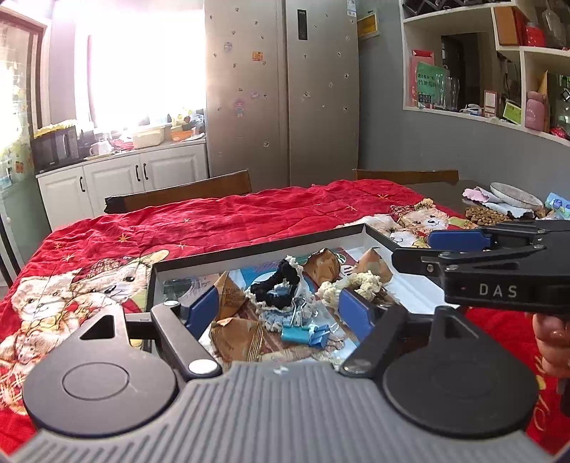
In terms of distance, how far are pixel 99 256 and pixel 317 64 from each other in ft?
4.68

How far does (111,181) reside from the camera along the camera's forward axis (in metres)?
1.52

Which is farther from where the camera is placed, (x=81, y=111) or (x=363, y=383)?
(x=81, y=111)

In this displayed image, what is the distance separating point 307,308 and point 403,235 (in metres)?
0.27

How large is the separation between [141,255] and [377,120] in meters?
1.47

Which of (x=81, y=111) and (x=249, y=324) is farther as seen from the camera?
(x=81, y=111)

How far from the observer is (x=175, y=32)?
160.2 cm

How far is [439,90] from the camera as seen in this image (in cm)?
100.2

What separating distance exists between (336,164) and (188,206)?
118.7 cm

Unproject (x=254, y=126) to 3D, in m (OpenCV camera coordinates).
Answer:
(-0.146, -0.533, 1.352)

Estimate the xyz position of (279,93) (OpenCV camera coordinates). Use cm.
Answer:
(-1.0, -71.8, 131.4)

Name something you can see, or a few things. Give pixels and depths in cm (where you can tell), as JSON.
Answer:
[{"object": "black-rimmed tray", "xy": [256, 247], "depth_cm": 35.4}, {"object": "black scrunchie", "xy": [276, 287], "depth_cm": 29.2}, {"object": "plate", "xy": [513, 192]}, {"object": "cream scrunchie", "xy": [359, 283]}, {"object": "brown beaded mat", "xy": [486, 214], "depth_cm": 53.7}]

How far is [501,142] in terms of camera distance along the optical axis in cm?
71.4

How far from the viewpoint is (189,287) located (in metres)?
0.31

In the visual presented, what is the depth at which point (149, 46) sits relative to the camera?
1594 mm

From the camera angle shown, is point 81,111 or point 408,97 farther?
point 81,111

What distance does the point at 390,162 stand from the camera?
1.41m

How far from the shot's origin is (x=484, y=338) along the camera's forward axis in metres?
0.06
